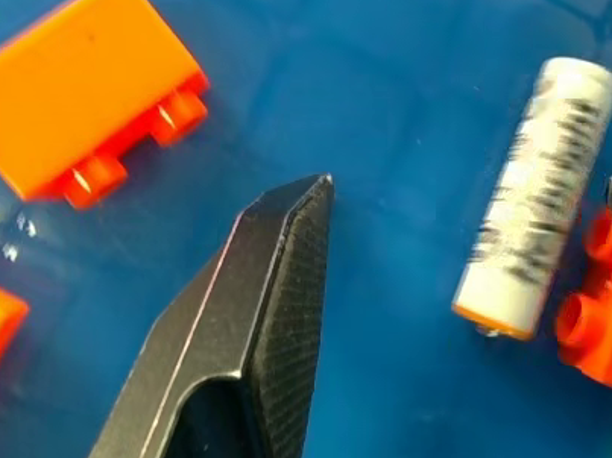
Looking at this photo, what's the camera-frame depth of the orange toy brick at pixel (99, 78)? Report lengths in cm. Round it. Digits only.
10
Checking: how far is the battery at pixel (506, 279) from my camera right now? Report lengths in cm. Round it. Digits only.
11
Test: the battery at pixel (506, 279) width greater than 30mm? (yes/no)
No.
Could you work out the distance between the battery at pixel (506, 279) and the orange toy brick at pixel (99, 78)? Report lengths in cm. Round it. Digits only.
8
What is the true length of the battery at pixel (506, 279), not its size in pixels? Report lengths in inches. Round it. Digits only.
2
